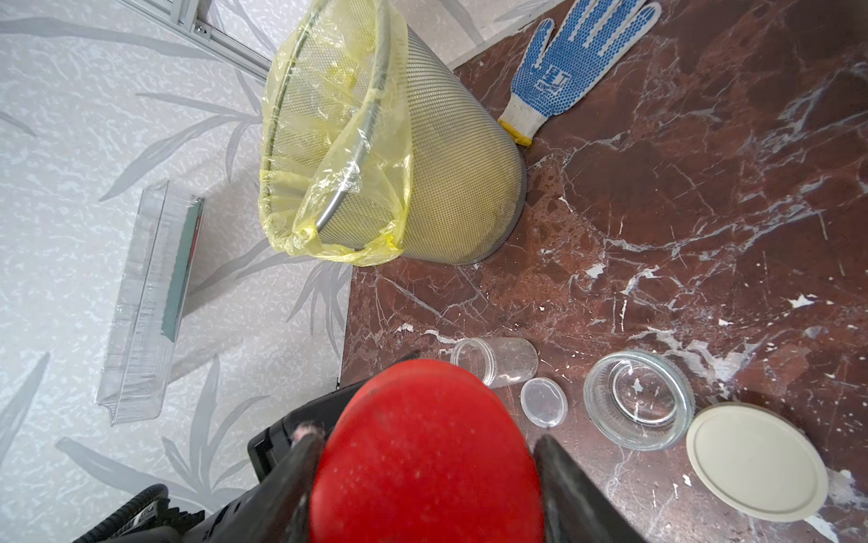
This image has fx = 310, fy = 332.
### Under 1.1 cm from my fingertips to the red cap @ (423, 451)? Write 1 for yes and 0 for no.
0

